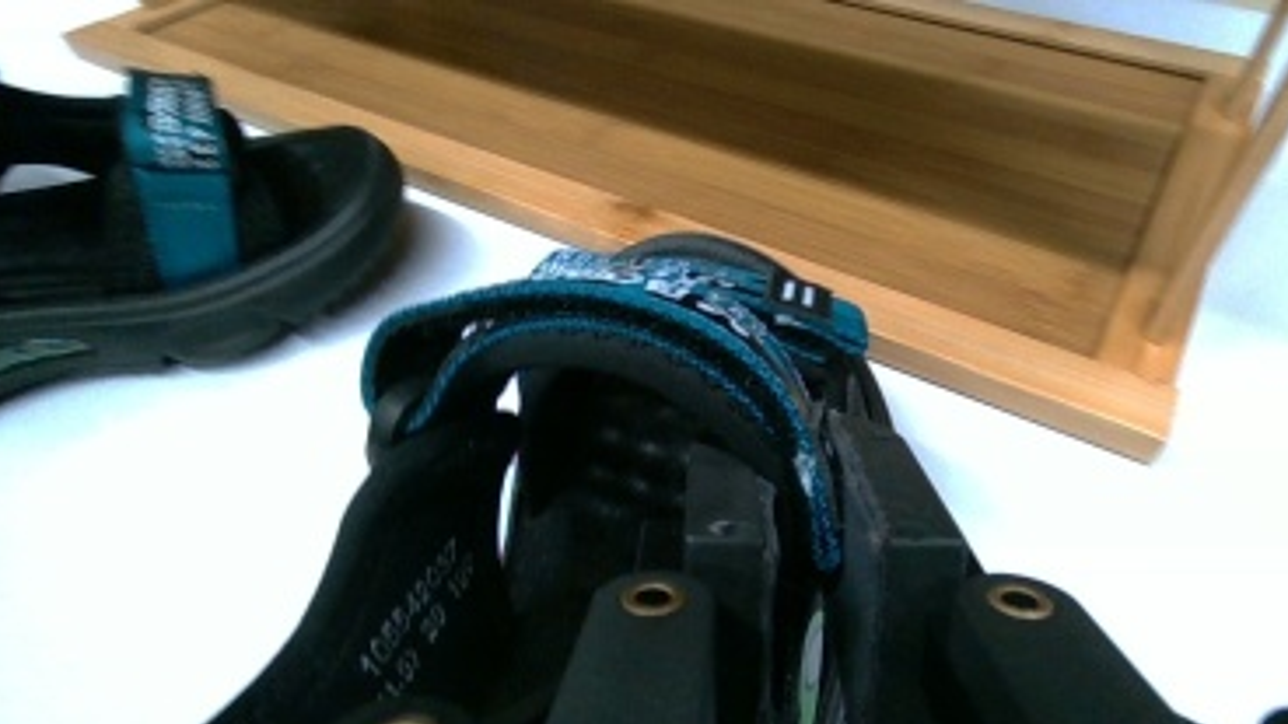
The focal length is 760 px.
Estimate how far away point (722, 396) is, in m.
0.088
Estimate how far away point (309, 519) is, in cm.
18.1
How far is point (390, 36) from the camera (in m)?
0.343
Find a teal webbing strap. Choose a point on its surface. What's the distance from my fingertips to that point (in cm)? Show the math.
Where the fingertips would meet: pixel (773, 463), depth ≈ 11.2 cm
Teal webbing strap: pixel (169, 113), depth ≈ 19.6 cm
Ahead = object depth − fingertip depth = 19.6 − 11.2 = 8.4 cm
Right of the fingertips ≈ -15.0 cm
Down from the fingertips ≈ -8.6 cm
Total distance = √(ahead² + right² + down²) = √(8.4² + (-15.0)² + (-8.6)²) = 19.2 cm
